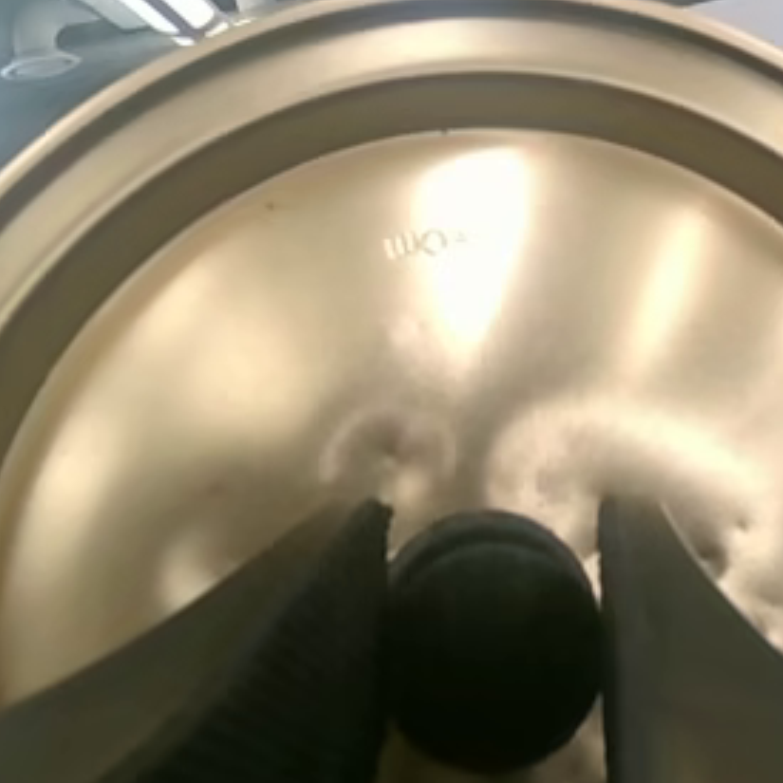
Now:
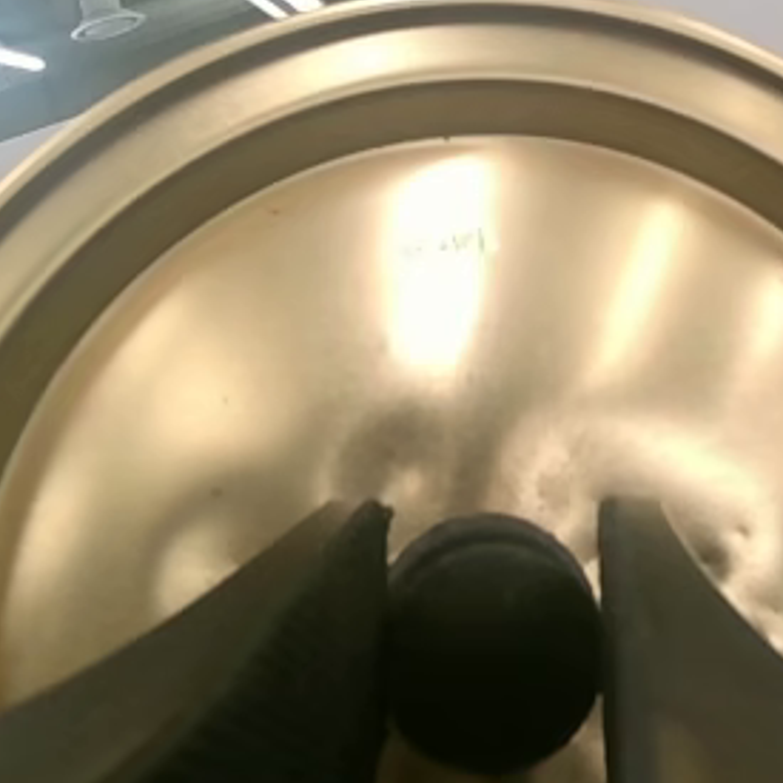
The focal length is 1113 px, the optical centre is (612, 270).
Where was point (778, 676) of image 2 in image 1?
on the gripper
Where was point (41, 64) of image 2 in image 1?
out of view
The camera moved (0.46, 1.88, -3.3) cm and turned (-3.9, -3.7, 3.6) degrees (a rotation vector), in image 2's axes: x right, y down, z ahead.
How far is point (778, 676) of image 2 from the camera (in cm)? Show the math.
Match in image 1: it moves with the camera, so can't triangulate
Depth by eye ≈ 8.2 cm
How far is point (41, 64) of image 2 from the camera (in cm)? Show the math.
Match in image 1: out of view, so can't triangulate
Depth by eye ≈ 438.6 cm
